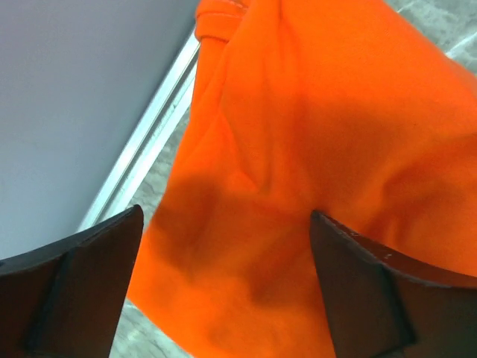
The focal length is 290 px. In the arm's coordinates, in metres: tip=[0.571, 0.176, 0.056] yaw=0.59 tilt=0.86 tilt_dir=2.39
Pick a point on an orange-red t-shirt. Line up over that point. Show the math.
Orange-red t-shirt: pixel (329, 110)
Going straight down, the gripper lands at: (225, 215)
Gap right in the image ≈ 0.049 m
Gap up in the image ≈ 0.052 m
Image right, in the arm's axes = (cos(yaw), sin(yaw)) = (cos(0.59), sin(0.59)) = (0.831, 0.556)
Image up, in the arm's axes = (-sin(yaw), cos(yaw)) = (-0.556, 0.831)
Move = gap right * image right + gap up * image up = 0.049 * (0.831, 0.556) + 0.052 * (-0.556, 0.831) = (0.012, 0.070) m
Goal = tip + move = (0.571, 0.176) + (0.012, 0.070) = (0.583, 0.246) m
Length of the move = sqrt(0.012^2 + 0.070^2) = 0.071 m
Lined up to begin with (within 0.02 m)? 0.071 >= 0.02, so no
